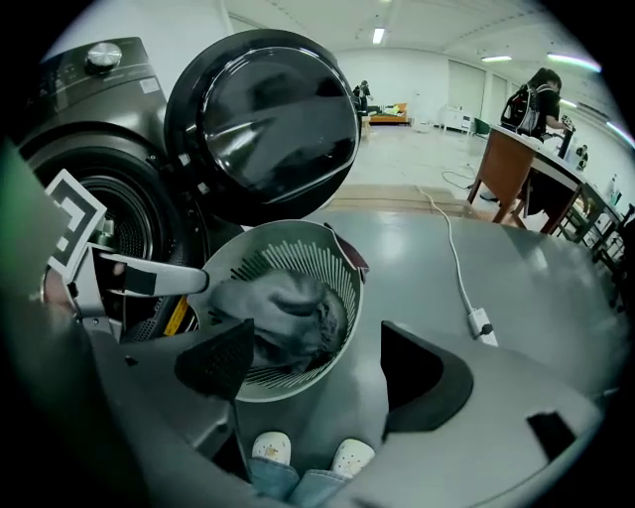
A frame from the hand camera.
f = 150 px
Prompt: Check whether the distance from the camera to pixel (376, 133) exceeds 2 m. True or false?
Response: True.

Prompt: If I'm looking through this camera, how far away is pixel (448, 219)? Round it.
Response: 0.6 m.

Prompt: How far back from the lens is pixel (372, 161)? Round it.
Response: 1.8 m.

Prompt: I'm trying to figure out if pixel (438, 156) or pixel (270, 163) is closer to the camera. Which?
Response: Pixel (270, 163).

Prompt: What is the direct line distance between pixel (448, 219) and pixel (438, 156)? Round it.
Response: 2.2 m.

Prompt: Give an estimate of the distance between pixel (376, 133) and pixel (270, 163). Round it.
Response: 4.3 m.

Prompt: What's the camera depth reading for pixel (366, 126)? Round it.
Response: 2.4 m.

